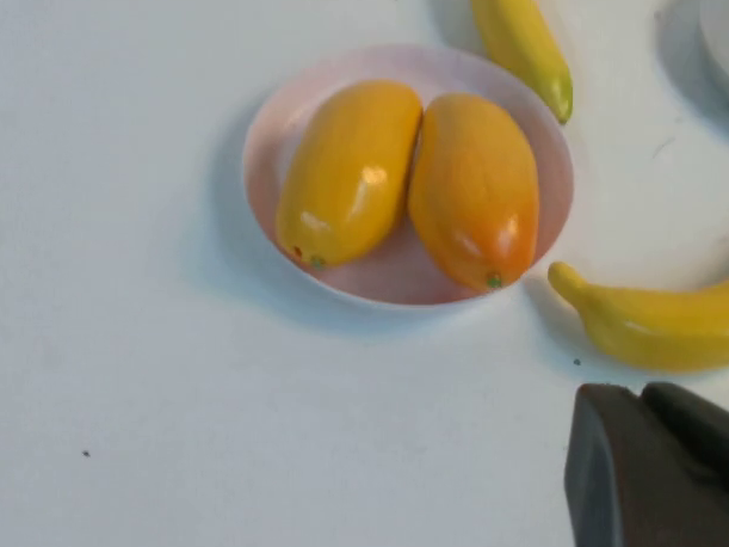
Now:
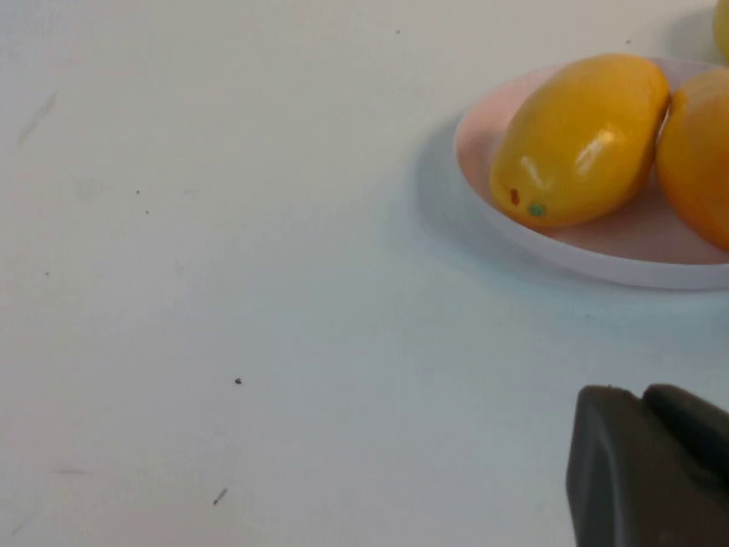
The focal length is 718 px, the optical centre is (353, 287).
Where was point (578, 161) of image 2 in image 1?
[346, 215]
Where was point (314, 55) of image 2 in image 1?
[90, 25]
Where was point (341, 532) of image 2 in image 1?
out of view
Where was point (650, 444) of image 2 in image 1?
on the gripper
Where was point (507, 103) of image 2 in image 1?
[289, 103]
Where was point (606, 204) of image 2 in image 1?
[375, 239]
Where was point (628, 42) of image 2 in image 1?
[397, 1]
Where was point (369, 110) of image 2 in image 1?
[159, 104]
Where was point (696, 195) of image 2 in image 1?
[439, 239]
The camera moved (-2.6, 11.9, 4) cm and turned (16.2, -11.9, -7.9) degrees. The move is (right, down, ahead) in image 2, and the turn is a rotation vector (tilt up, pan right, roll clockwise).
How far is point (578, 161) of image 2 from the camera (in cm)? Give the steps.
Same point in image 1: (346, 215)
Lens distortion: small
Without the rotation = (346, 215) rotated by (-16.2, 11.9, 7.9) degrees = (494, 431)
Parallax in y = 431 - 161 = 270 px
Pixels from centre = 431 - 287 = 144 px
Depth = (focal length · move down - pixels from centre · move ahead) / parallax = (718 · 11.9 - 144 · 4) / 270 = (8544.2 - 576) / 270 = 7968.2 / 270 = 29.5 cm
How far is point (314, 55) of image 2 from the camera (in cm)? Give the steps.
Same point in image 1: (90, 25)
Lens distortion: small
Without the rotation = (90, 25) rotated by (-16.2, 11.9, 7.9) degrees = (281, 226)
Parallax in y = 226 - 55 = 171 px
Pixels from centre = 226 - 287 = -61 px
Depth = (focal length · move down - pixels from centre · move ahead) / parallax = (718 · 11.9 - (-61) · 4) / 171 = (8544.2 - (-244)) / 171 = 8788.2 / 171 = 51.4 cm
